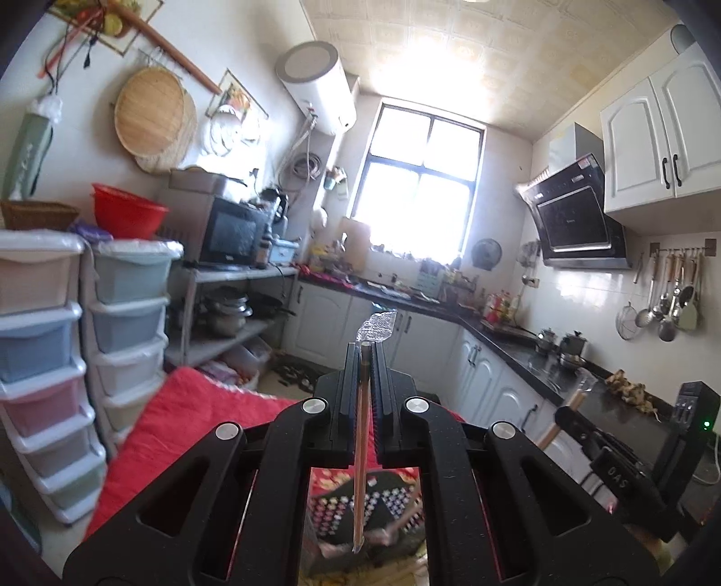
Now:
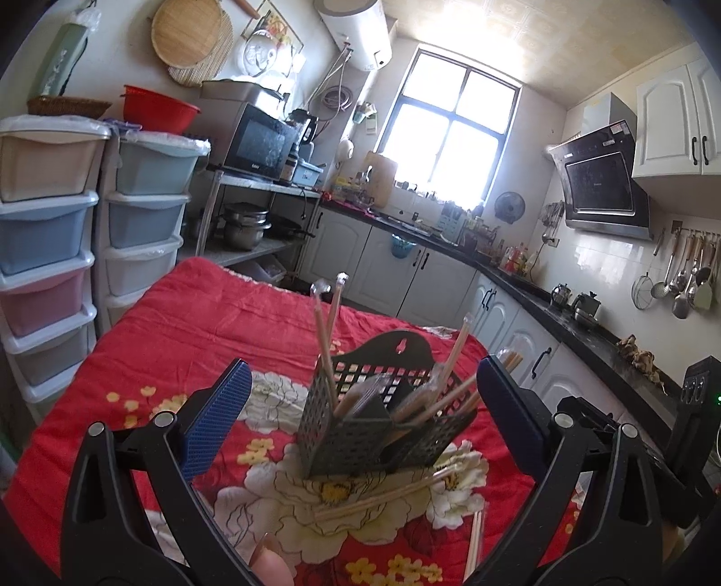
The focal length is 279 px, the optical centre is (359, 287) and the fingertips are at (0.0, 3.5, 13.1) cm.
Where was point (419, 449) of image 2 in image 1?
[399, 547]
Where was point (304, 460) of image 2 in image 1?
[304, 563]
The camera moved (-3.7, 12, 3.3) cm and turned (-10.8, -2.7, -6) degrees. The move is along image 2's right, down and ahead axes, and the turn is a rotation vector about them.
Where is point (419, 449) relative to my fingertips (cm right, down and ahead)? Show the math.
In image 1: (399, 547)
Lens distortion: too large to triangulate
Estimated depth ≈ 27.6 cm
Right of the camera ≈ 6.9 cm
Down from the camera ≈ 18.6 cm
From the fingertips = (right, down, depth) − fingertips = (6.9, 18.6, 27.6) − (0.0, 3.5, 13.1) = (6.9, 15.1, 14.5) cm
Between the fingers? no
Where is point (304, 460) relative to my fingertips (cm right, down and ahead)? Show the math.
In image 1: (304, 563)
Lens distortion: too large to triangulate
Estimated depth ≈ 24.7 cm
Right of the camera ≈ -5.8 cm
Down from the camera ≈ 18.0 cm
From the fingertips = (right, down, depth) − fingertips = (-5.8, 18.0, 24.7) − (0.0, 3.5, 13.1) = (-5.8, 14.5, 11.6) cm
Between the fingers? no
